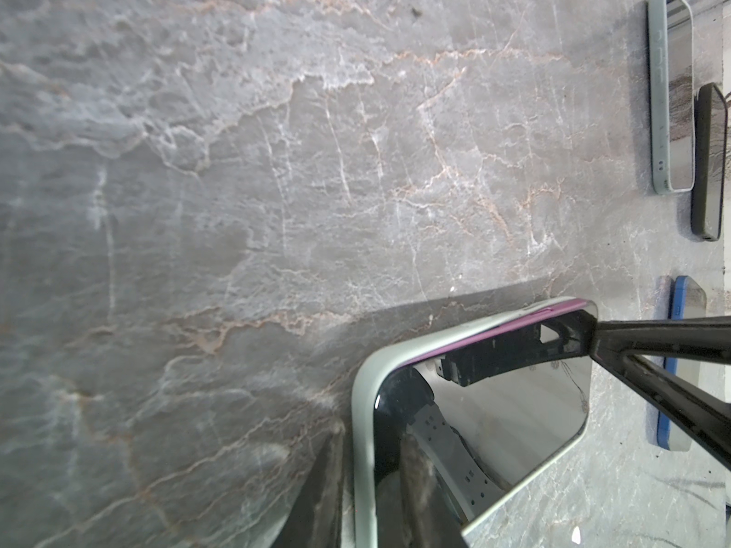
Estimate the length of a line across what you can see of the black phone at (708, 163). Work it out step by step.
Physical size: about 15.5 cm
Opposite edges: (705, 239), (713, 83)
Size in pixels = sqrt((713 - 705)^2 + (239 - 83)^2) = 156 px
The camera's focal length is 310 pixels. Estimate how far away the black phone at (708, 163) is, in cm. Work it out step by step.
Distance from the camera = focal length * physical size / size in pixels = 310 * 15.5 / 156 = 30.8 cm
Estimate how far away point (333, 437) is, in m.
0.09
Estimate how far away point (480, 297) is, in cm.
13.8
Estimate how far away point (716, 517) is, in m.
0.39
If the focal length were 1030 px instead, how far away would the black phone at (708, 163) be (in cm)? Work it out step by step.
Distance from the camera = focal length * physical size / size in pixels = 1030 * 15.5 / 156 = 102.3 cm
